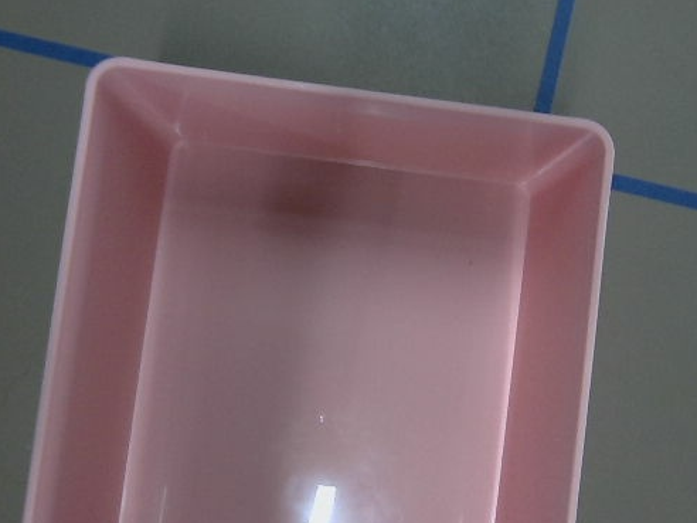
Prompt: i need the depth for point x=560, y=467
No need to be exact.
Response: 12 inches

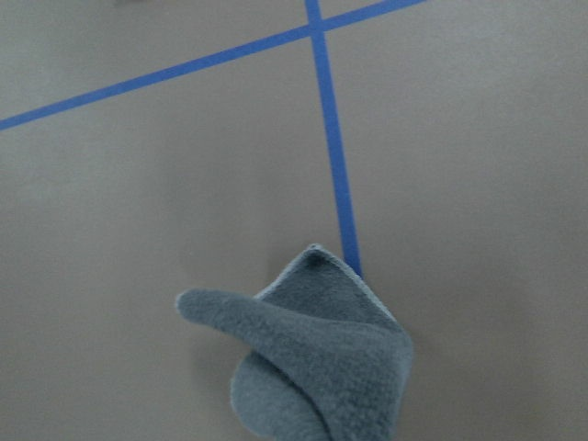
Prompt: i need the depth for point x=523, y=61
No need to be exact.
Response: 10 inches

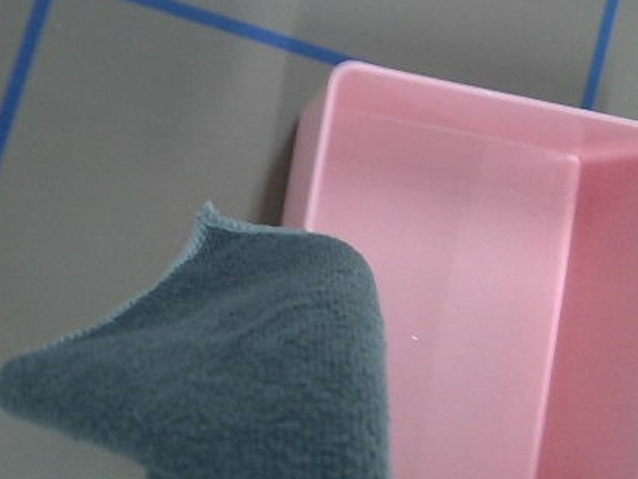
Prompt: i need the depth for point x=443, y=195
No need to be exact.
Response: 21 inches

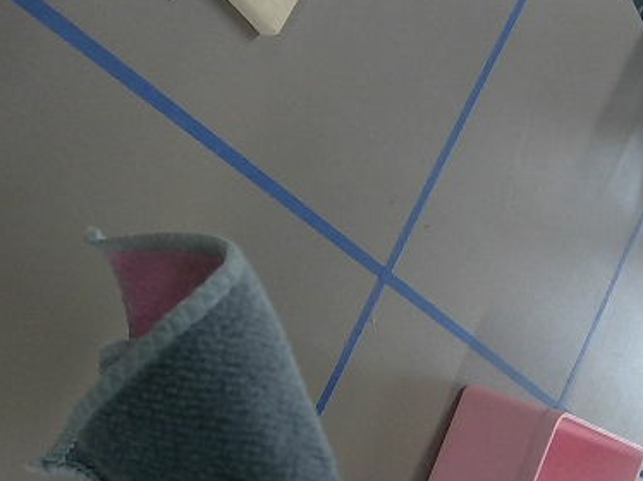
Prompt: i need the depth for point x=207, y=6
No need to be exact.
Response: 19 inches

